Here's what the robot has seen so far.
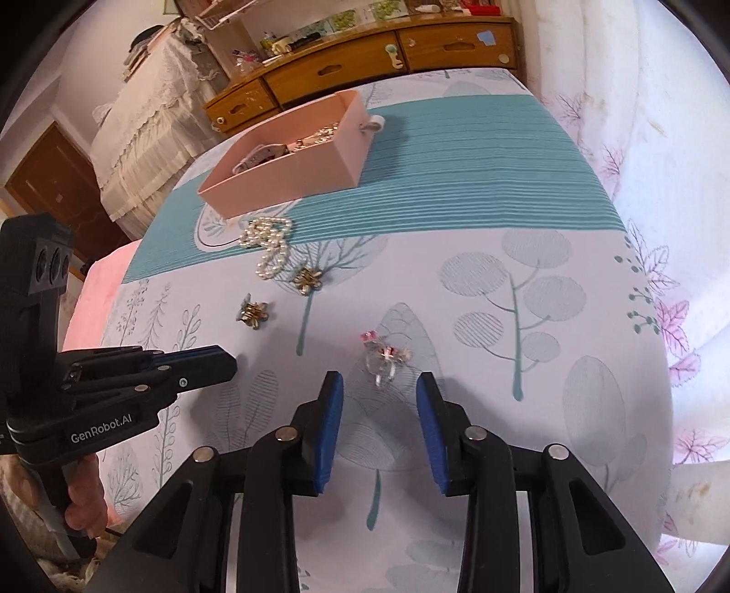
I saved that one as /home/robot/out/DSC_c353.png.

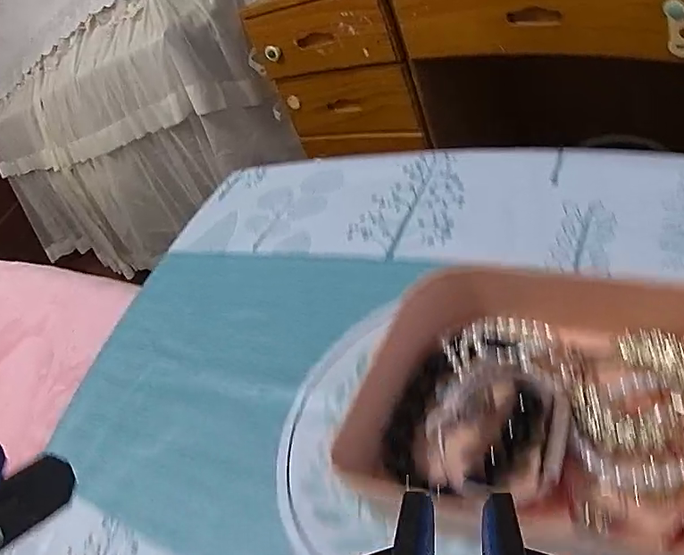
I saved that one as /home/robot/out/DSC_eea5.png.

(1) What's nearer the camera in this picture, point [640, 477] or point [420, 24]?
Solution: Point [640, 477] is closer.
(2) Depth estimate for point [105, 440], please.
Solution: Close to 315 mm.
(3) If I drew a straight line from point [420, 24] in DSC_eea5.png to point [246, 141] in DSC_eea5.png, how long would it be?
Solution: Close to 507 mm.
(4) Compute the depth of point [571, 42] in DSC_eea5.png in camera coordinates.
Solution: About 720 mm from the camera.
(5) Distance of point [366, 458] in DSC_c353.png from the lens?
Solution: Maybe 124 mm.
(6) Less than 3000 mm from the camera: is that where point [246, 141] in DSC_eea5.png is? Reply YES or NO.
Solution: YES
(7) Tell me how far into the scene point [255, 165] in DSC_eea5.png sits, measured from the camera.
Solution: Approximately 1237 mm.
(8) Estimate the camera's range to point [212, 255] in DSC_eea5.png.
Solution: It's about 411 mm away.
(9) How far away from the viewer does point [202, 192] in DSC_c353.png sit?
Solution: Depth: 229 mm.
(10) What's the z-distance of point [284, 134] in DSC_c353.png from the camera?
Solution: I'd estimate 290 mm.
